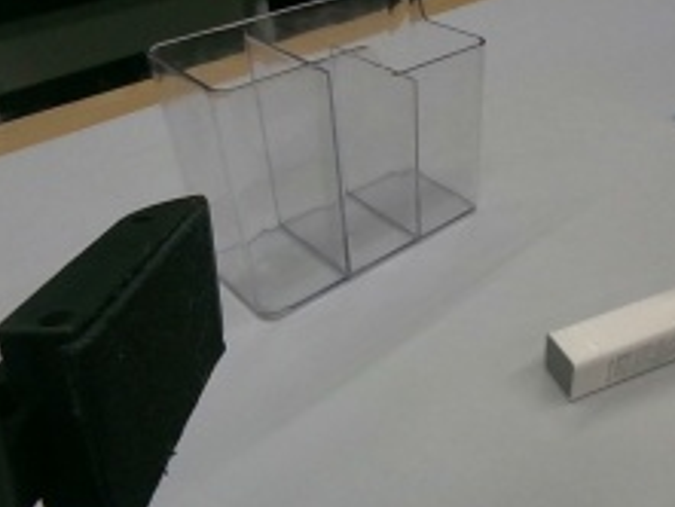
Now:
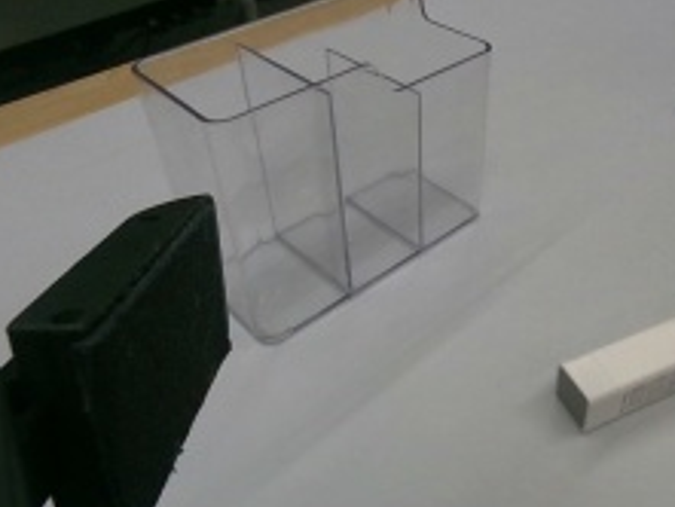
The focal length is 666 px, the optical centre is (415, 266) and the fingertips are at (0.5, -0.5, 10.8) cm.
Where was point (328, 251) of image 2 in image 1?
[328, 239]
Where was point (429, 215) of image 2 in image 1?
[427, 206]
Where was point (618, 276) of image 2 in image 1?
[610, 262]
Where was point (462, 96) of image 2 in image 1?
[457, 87]
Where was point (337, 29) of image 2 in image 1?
[339, 27]
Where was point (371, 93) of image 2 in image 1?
[371, 92]
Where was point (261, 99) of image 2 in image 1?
[264, 74]
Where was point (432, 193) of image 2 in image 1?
[430, 188]
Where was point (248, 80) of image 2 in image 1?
[255, 69]
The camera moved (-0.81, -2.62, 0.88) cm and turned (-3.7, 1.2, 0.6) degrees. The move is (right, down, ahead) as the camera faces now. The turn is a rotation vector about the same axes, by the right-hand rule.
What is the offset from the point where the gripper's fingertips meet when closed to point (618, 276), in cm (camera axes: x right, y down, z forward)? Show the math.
In image 1: (610, 262)
Lens distortion: small
Without the rotation = (610, 262) rotated by (3.7, -1.2, -0.6) degrees = (595, 217)
Parallax in y = 217 - 276 = -59 px
Pixels from centre = 217 - 266 = -49 px
Depth = (focal length * move down - pixels from centre * move ahead) / parallax = (666 * (-2.62) - (-49) * 0.88) / (-59) = (-1744.92 - (-43.12)) / (-59) = -1701.8 / (-59) = 28.8 cm
Right of the camera = (x - centre x) * depth / focal length = (618 - 415) * 28.8 / 666 = 8.8 cm
Down from the camera = (y - centre y) * depth / focal length = (276 - 266) * 28.8 / 666 = 0.4 cm
Offset = (right, down, depth) - fingertips = (8.8, 0.4, 28.8) - (0.5, -0.5, 10.8) = (8.3, 0.9, 18.0) cm
Would closing now pinch that exact spot? no
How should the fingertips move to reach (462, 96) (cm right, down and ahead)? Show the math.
In image 1: (457, 87)
Lens distortion: small
Without the rotation = (457, 87) rotated by (3.7, -1.2, -0.6) degrees = (442, 40)
Parallax in y = 40 - 96 = -56 px
Pixels from centre = 40 - 266 = -226 px
Depth = (focal length * move down - pixels from centre * move ahead) / parallax = (666 * (-2.62) - (-226) * 0.88) / (-56) = (-1744.92 - (-198.88)) / (-56) = -1546.04 / (-56) = 27.6 cm
Right of the camera = (x - centre x) * depth / focal length = (462 - 415) * 27.6 / 666 = 1.9 cm
Down from the camera = (y - centre y) * depth / focal length = (96 - 266) * 27.6 / 666 = -7.0 cm
Offset = (right, down, depth) - fingertips = (1.9, -7.0, 27.6) - (0.5, -0.5, 10.8) = (1.4, -6.5, 16.8) cm
Would closing now pinch that exact spot? no
